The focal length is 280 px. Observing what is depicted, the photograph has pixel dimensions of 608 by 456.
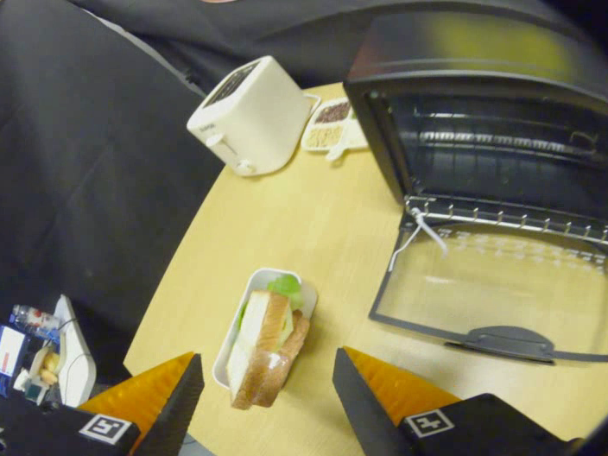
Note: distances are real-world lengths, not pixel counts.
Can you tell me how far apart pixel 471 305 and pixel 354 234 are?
176mm

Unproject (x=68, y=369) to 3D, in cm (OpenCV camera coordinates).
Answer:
(-57.4, 39.1, 42.7)

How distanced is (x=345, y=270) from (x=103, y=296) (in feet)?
3.106

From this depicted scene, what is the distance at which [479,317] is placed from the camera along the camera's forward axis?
0.225 meters

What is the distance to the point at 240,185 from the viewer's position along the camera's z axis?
536mm

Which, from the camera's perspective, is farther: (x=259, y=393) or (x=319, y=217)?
(x=319, y=217)

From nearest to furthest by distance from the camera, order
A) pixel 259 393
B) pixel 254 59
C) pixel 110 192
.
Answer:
pixel 259 393 < pixel 254 59 < pixel 110 192

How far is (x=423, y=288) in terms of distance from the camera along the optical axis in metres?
0.275

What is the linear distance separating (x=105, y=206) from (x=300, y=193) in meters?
0.694

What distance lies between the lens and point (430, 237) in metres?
0.305

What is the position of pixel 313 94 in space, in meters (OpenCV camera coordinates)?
(0.031, -0.359, 0.595)

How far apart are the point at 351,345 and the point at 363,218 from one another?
18.4 cm

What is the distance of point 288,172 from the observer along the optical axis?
493 millimetres

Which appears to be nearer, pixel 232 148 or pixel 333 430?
pixel 333 430

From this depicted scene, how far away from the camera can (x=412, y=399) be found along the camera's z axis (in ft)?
0.272

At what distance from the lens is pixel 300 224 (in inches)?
16.03

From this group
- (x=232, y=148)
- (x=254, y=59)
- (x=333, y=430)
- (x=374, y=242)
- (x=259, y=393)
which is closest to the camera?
(x=259, y=393)

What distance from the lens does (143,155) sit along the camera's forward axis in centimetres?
76.8

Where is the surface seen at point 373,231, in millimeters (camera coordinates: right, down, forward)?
(88, 3, 348)

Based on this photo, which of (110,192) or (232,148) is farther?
(110,192)

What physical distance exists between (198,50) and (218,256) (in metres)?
0.613

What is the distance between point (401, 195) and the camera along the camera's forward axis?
298 mm

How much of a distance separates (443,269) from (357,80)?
224 mm
